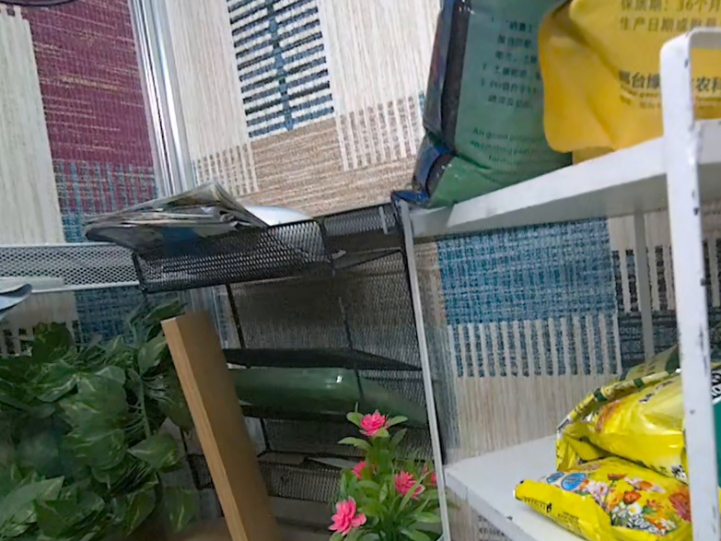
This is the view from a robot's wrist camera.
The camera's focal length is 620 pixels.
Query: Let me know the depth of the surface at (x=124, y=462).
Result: 0.621 m.
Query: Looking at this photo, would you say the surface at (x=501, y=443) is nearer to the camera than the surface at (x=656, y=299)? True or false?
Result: False.
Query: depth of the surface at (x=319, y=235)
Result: 0.781 m.
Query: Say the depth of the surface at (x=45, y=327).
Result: 0.642 m.
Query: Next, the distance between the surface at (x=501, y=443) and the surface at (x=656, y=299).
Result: 0.251 m.
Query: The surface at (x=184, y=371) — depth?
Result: 0.618 m.
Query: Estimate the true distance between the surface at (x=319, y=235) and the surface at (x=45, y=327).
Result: 0.284 m.
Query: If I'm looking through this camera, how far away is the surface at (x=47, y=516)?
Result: 0.581 m.
